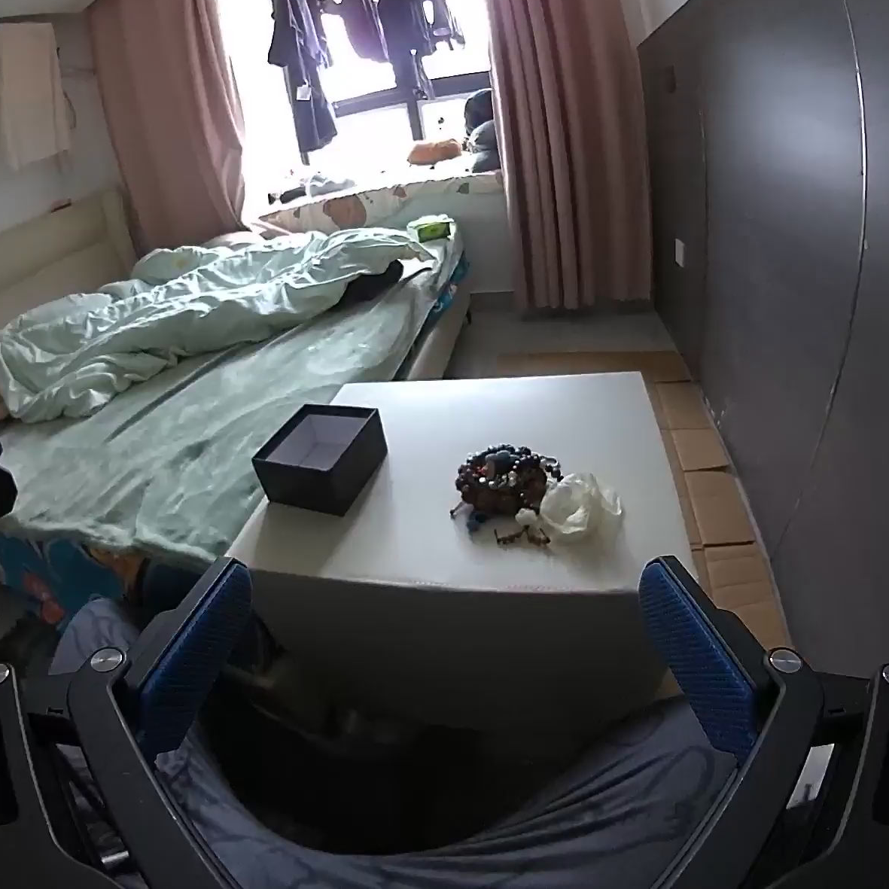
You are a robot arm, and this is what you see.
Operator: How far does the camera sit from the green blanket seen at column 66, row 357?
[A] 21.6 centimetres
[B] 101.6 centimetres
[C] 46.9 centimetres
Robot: B
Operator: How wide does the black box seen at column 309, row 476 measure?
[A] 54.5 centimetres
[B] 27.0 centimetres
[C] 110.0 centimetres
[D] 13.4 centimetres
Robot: D
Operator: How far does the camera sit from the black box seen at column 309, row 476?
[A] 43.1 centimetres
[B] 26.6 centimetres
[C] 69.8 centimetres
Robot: A
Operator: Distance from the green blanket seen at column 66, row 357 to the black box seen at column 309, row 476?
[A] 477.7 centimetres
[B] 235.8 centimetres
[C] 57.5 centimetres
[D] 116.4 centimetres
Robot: D
